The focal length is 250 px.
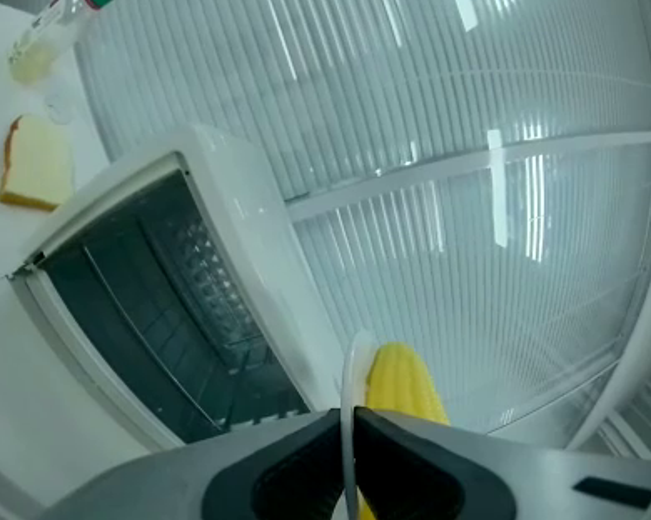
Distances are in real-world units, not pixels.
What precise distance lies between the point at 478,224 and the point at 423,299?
204 millimetres

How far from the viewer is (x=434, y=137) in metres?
0.41

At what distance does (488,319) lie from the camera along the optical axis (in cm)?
57.2

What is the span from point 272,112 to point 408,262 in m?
0.38

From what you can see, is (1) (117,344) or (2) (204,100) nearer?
(1) (117,344)

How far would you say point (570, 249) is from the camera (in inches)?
20.34

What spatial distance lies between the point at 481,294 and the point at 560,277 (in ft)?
0.93

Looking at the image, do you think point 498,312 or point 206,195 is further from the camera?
point 498,312

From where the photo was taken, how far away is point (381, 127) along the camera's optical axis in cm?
40.2

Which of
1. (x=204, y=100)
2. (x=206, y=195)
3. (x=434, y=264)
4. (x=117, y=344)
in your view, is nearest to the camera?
(x=206, y=195)

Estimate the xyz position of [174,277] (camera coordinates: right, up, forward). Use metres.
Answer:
(-0.271, -0.027, 0.416)

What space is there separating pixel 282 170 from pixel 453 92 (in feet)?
1.09

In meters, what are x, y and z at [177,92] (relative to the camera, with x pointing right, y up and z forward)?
(-0.246, 0.284, 0.354)

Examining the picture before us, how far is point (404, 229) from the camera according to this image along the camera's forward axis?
47.8cm

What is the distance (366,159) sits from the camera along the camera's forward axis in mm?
420

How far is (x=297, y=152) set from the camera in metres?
0.41

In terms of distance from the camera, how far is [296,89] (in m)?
0.37

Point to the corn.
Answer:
(404, 384)
